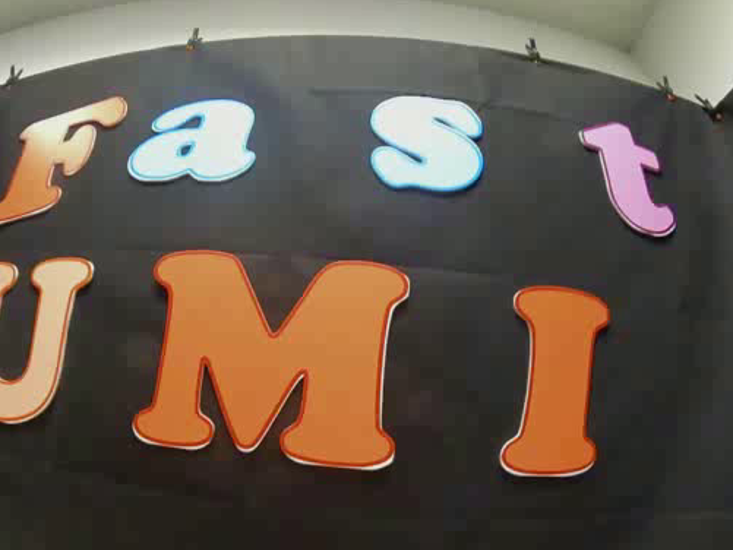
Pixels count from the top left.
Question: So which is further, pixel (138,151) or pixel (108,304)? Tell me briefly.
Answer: Of the pair pixel (138,151) and pixel (108,304), the one farther out is pixel (138,151).

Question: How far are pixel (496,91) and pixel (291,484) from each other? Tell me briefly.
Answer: The actual distance between pixel (496,91) and pixel (291,484) is close to 967 millimeters.

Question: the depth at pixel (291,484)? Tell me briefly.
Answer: Measured from the camera, pixel (291,484) is 557 millimeters away.

